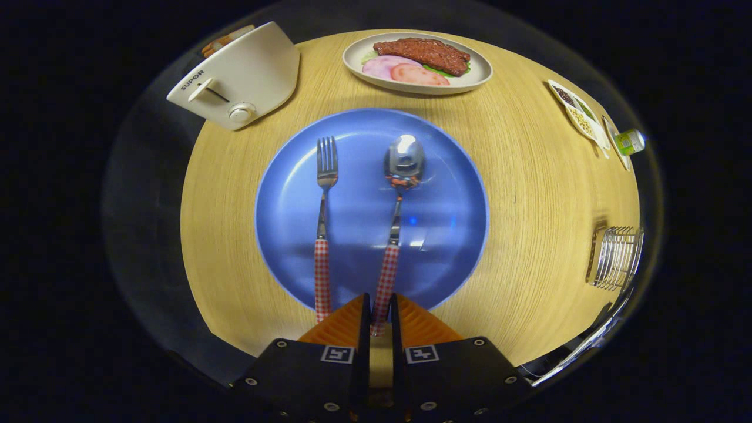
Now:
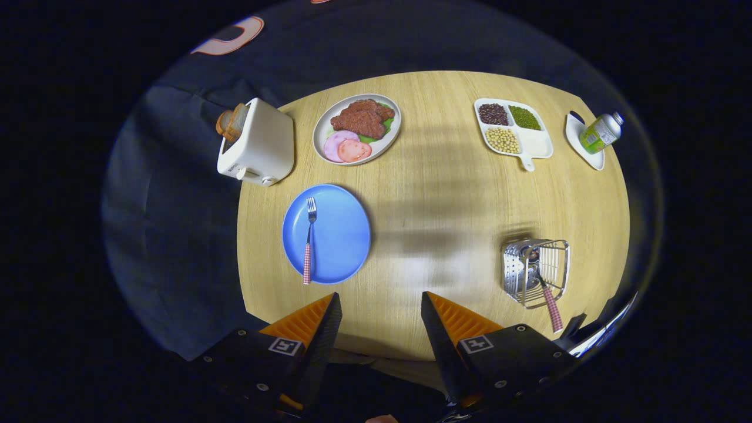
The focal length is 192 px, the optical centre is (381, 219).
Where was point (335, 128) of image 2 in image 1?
[380, 53]
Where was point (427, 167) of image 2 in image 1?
[529, 125]
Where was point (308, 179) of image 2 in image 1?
[320, 110]
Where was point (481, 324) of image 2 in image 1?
on the gripper
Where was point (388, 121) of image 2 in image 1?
[464, 61]
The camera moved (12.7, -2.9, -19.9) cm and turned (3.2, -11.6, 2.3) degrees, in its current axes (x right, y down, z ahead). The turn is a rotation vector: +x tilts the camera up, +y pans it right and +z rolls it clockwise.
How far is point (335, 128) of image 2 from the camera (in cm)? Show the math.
In image 1: (380, 53)
Lens distortion: too large to triangulate
Depth by eye ≈ 37.5 cm
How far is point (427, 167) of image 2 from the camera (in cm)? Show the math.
In image 1: (529, 125)
Lens distortion: too large to triangulate
Depth by eye ≈ 32.5 cm
